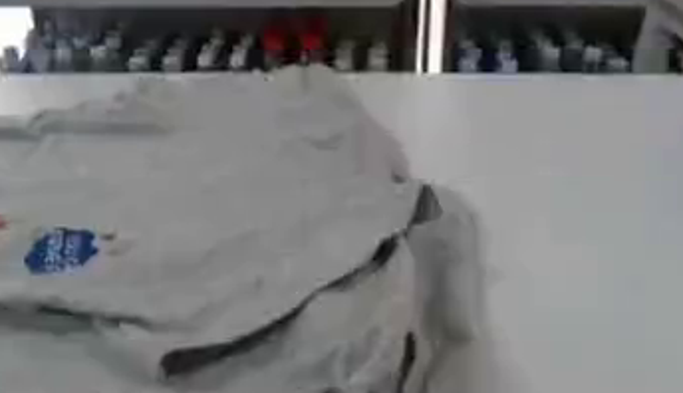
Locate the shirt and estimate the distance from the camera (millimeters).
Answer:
(92, 251), 341 millimeters

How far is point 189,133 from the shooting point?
485mm

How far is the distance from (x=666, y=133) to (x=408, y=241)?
26.6 centimetres

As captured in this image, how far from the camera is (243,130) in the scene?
19.31 inches

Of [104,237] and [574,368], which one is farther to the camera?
[104,237]

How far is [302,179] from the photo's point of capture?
417mm

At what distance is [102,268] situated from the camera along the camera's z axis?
1.060 ft

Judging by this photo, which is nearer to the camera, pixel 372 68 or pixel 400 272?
pixel 400 272

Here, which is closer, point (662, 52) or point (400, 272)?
point (400, 272)

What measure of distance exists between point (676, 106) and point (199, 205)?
38.9 centimetres

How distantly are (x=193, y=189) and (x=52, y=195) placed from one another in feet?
0.285

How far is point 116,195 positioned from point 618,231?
29.4 cm

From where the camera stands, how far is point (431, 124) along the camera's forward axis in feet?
1.666

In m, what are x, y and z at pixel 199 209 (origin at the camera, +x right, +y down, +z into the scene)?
(-0.082, 0.008, 0.383)

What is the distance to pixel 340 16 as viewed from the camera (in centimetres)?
150.1

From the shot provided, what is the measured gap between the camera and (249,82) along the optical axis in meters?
0.573

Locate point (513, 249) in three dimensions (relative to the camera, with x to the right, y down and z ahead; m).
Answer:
(0.092, 0.029, 0.351)

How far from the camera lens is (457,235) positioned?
13.69 inches
